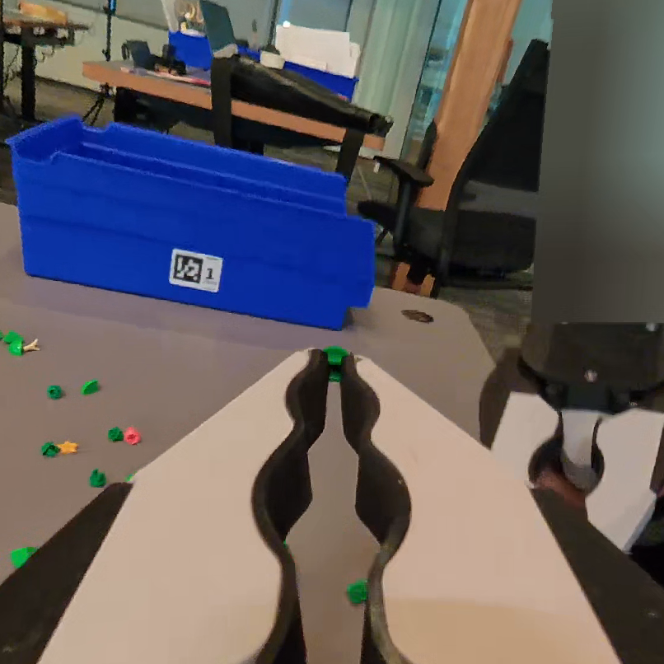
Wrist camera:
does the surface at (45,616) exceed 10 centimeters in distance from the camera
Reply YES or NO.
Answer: NO
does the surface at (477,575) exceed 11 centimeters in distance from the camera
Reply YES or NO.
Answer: NO
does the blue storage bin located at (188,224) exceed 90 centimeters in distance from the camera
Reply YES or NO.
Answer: NO
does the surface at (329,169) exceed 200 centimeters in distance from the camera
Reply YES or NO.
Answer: YES
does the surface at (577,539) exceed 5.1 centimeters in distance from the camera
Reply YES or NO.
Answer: YES
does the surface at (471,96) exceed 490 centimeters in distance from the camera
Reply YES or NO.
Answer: NO
